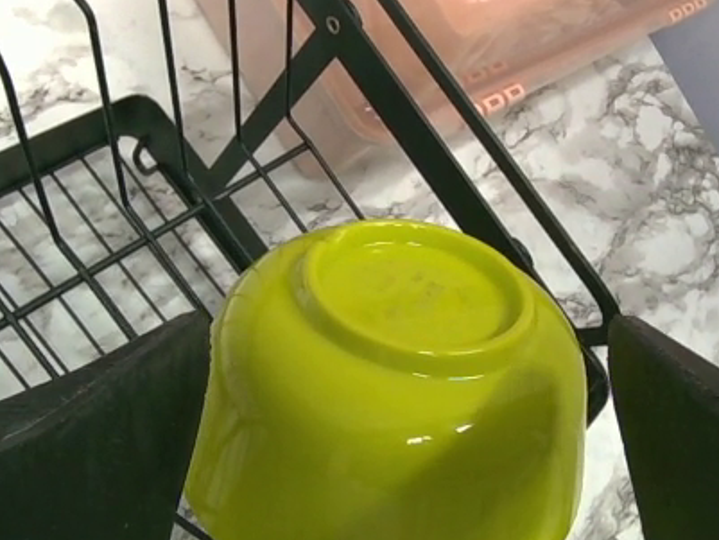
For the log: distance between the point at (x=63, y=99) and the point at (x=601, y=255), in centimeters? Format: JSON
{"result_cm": 41.4}

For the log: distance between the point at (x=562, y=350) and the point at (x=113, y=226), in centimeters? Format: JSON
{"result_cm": 31.9}

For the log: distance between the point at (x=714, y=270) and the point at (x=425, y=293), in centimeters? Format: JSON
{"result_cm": 55.8}

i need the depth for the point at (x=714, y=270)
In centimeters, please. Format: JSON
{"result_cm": 63.1}

